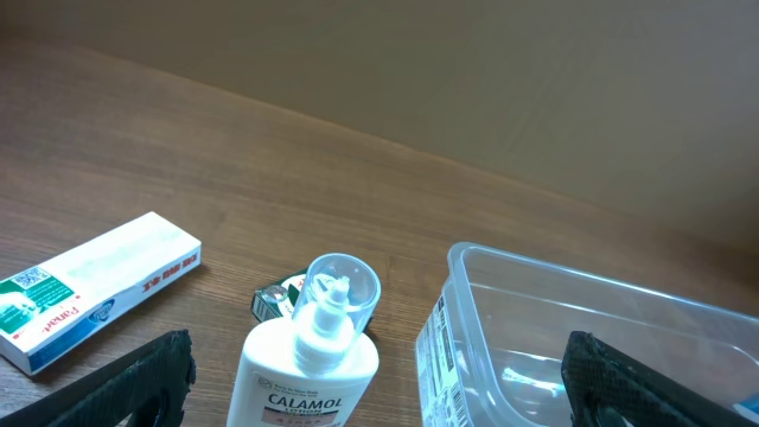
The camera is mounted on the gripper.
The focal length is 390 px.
1. How far must the arm move sideways so the gripper is aligned with the bottle? No need to be exact.
28 millimetres to the left
2. By how much should the gripper move forward to bring its tips level with the bottle? No need to be exact.
41 millimetres
